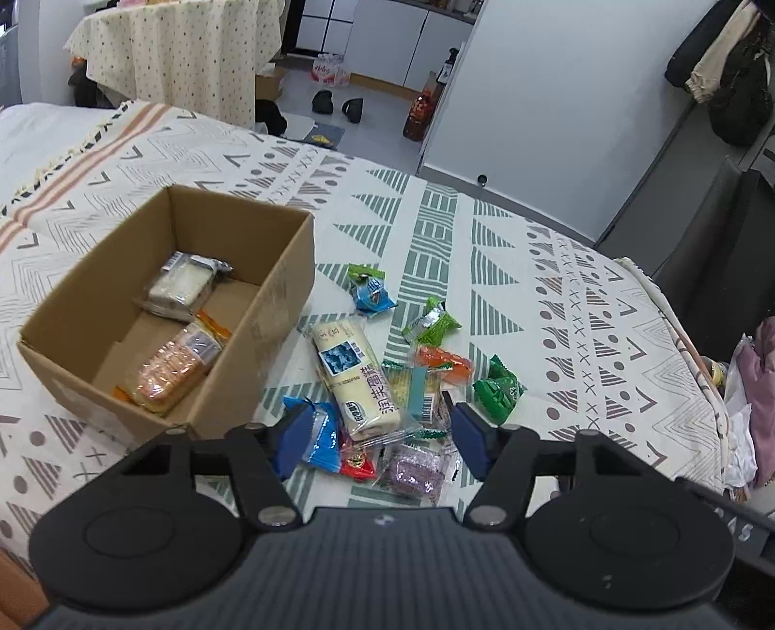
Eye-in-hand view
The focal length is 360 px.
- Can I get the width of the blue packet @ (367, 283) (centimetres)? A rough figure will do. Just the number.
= 4
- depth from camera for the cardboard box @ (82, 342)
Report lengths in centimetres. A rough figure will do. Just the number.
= 21
